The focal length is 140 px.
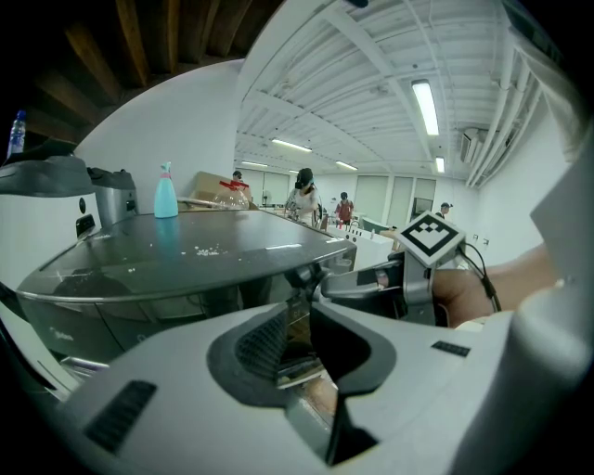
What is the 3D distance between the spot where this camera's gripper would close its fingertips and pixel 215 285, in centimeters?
8.5

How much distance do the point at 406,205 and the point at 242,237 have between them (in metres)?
5.56

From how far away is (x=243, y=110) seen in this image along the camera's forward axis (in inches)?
82.80

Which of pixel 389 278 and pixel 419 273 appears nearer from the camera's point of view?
pixel 419 273

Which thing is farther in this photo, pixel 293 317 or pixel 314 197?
pixel 314 197

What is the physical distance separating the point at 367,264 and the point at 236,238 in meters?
2.83

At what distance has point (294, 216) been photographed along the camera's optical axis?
4.916ft

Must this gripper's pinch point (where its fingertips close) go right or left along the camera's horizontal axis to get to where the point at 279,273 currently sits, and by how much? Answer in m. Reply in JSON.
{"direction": "left", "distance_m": 0.028}

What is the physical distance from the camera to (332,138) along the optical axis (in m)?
3.12

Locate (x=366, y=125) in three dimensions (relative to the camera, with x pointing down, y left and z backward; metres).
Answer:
(-2.220, -1.384, -2.245)

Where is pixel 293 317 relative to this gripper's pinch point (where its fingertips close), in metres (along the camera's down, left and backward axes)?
(0.066, 0.014, -0.075)

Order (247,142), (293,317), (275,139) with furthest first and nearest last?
(247,142) → (275,139) → (293,317)

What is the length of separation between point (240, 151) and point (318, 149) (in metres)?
2.92

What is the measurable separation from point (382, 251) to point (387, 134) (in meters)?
2.53

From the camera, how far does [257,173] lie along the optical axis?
5537mm

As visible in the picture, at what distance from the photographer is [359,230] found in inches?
115.79

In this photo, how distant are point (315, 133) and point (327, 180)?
7.827ft

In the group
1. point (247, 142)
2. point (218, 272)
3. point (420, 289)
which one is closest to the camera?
point (420, 289)

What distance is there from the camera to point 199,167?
1.15m

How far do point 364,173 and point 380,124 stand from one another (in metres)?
2.73

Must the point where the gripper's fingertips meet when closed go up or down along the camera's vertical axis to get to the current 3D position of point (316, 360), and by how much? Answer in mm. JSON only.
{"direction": "down", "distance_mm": 186}

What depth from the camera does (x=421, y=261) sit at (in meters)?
0.11

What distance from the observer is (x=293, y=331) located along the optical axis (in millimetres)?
194

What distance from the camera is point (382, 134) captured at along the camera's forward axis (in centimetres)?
237.2

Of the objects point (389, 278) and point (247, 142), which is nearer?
point (389, 278)

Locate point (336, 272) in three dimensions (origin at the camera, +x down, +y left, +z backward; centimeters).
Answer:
(6.5, -6.8, -23.6)

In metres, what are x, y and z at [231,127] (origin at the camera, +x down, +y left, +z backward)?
(-1.409, 0.862, -1.467)
